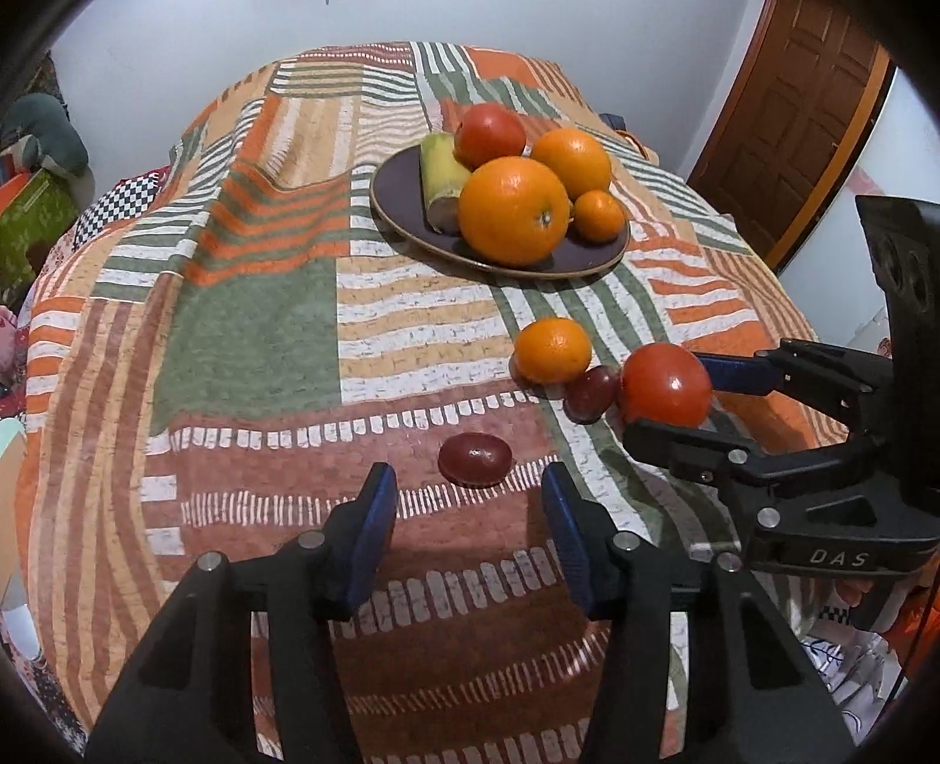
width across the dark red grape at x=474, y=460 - 2.9 cm
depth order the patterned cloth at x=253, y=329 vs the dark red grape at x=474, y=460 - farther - the patterned cloth
